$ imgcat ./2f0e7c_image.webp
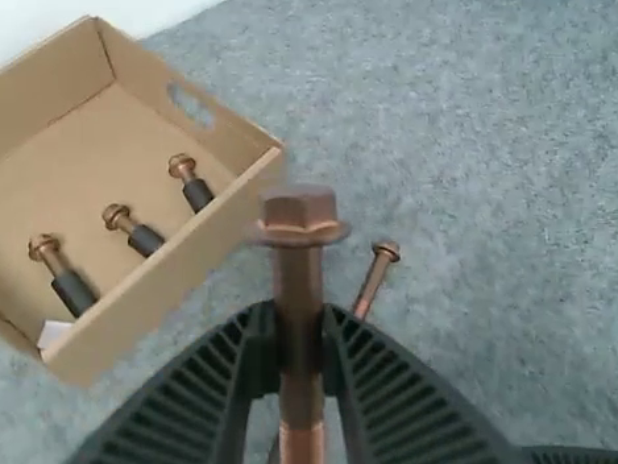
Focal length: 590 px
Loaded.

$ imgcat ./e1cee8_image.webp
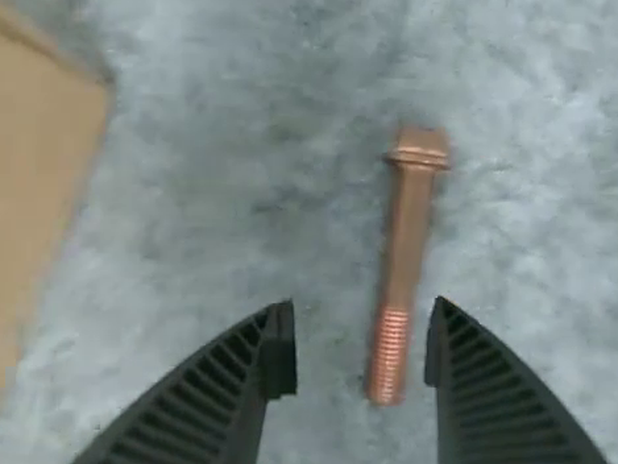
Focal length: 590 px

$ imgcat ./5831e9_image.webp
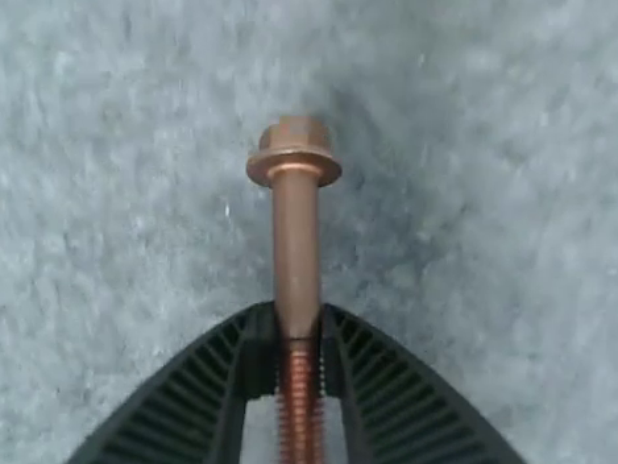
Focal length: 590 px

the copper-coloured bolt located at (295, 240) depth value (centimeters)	11.9
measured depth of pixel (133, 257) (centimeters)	18.3
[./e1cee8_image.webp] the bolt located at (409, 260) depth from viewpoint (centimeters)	16.0
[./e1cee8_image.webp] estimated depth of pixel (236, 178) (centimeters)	17.5
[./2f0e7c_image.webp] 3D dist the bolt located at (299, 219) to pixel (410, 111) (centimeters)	40.0
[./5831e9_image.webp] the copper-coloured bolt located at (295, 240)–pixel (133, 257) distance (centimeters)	8.1
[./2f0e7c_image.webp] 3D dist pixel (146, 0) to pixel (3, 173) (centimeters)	18.7
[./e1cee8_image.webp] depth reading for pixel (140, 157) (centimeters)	17.9
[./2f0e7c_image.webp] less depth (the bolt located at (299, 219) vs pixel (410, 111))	bolt located at (299, 219)
